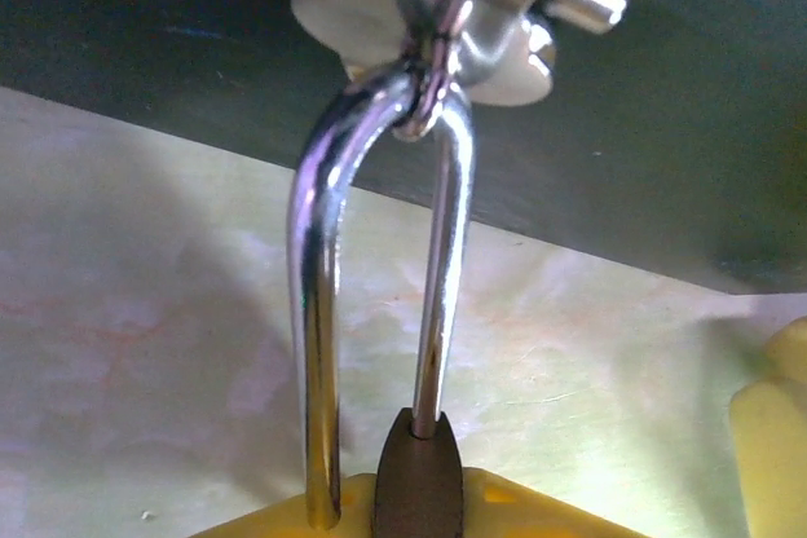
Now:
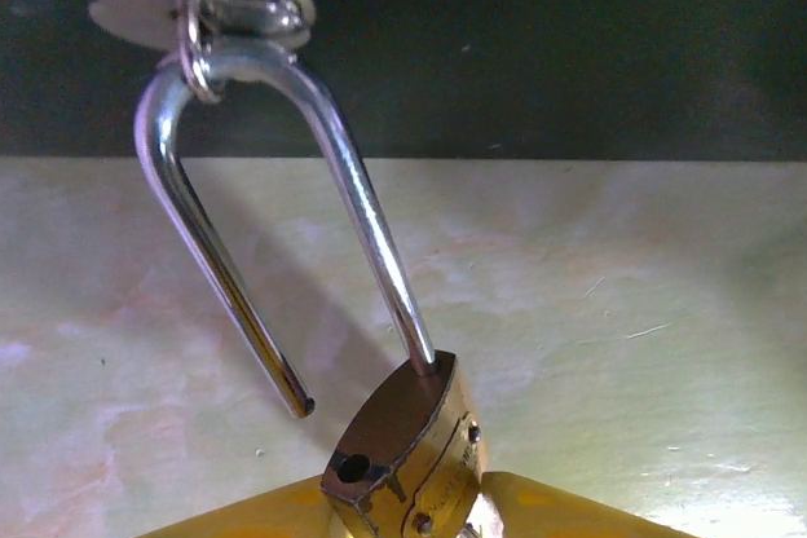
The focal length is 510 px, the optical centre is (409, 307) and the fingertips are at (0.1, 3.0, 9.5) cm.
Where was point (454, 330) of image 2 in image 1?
[402, 381]
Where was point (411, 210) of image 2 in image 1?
[376, 250]
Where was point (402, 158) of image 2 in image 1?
[375, 193]
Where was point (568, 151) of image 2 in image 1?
[523, 227]
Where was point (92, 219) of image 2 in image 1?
out of view
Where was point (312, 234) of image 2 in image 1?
[260, 254]
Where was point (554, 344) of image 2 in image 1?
[489, 402]
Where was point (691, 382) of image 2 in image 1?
[582, 442]
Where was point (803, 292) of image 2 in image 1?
[657, 376]
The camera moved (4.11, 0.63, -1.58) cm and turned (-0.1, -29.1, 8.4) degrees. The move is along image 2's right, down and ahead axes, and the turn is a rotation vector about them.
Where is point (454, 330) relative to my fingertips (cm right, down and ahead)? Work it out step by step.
Match in image 1: (402, 381)
Lens distortion: small
With the camera's turn undone = (402, 381) rotated by (0.1, 29.1, -8.4) degrees = (696, 370)
Shift in x = 696 - 454 = 242 px
Pixels from centre = 696 - 409 = 287 px
Depth = (focal length · move right - pixels from centre · move ahead) / shift = (510 · 4.11 - 287 · (-1.58)) / 242 = (2096.1 - (-453.46)) / 242 = 2549.56 / 242 = 10.5 cm
Right of the camera = (x - centre x) · depth / focal length = (454 - 409) · 10.5 / 510 = 0.9 cm
Down from the camera = (y - centre y) · depth / focal length = (330 - 307) · 10.5 / 510 = 0.5 cm
From the fingertips = (right, down, depth) - fingertips = (0.9, 0.5, 10.5) - (0.1, 3.0, 9.5) = (0.8, -2.5, 1.0) cm
Between the fingers? no
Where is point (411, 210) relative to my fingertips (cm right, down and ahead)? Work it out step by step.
Match in image 1: (376, 250)
Lens distortion: small
With the camera's turn undone = (376, 250) rotated by (0.1, 29.1, -8.4) degrees = (641, 229)
Shift in x = 641 - 411 = 230 px
Pixels from centre = 641 - 409 = 232 px
Depth = (focal length · move right - pixels from centre · move ahead) / shift = (510 · 4.11 - 232 · (-1.58)) / 230 = (2096.1 - (-366.56)) / 230 = 2462.66 / 230 = 10.7 cm
Right of the camera = (x - centre x) · depth / focal length = (411 - 409) · 10.7 / 510 = 0.0 cm
Down from the camera = (y - centre y) · depth / focal length = (210 - 307) · 10.7 / 510 = -2.0 cm
From the fingertips = (right, down, depth) - fingertips = (0.0, -2.0, 10.7) - (0.1, 3.0, 9.5) = (-0.1, -5.0, 1.2) cm
Between the fingers? no
